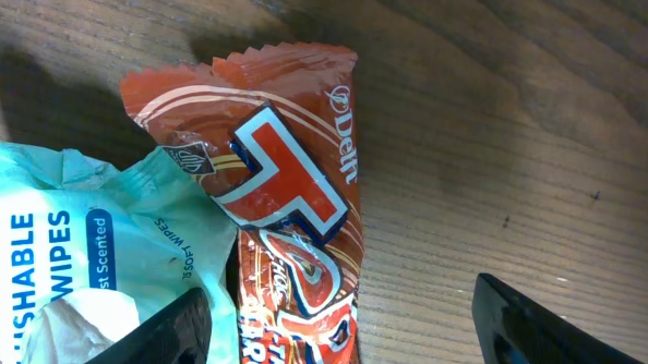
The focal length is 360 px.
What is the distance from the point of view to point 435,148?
0.12 metres

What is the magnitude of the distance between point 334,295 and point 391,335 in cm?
5.8

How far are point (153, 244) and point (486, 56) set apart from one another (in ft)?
0.39

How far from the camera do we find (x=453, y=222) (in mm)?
130

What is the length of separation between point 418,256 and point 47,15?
5.46 inches

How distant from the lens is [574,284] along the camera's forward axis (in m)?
0.14

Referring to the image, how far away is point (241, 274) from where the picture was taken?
9.5cm

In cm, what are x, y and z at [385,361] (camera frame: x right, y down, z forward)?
(2.4, 7.1, 13.9)

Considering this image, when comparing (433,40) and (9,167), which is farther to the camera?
(433,40)

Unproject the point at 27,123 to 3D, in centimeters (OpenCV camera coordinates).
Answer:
(-8.7, -1.7, 10.4)

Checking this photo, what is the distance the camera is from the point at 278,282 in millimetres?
91

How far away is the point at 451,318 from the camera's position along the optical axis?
139 millimetres

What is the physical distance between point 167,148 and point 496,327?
0.268 feet

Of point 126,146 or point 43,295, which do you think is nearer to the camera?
point 43,295

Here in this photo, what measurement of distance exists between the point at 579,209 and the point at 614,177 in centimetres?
1.9

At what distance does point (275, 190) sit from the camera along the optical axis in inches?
3.16

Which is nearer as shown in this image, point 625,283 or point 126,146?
point 126,146

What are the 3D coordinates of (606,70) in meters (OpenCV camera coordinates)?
(0.103, -0.041, 0.126)

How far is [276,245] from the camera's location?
85 millimetres

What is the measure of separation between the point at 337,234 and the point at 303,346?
0.04 m

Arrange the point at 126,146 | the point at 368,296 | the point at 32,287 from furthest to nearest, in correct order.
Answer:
the point at 368,296, the point at 126,146, the point at 32,287

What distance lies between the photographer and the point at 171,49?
0.11 metres

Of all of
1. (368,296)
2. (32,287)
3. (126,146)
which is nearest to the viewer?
(32,287)
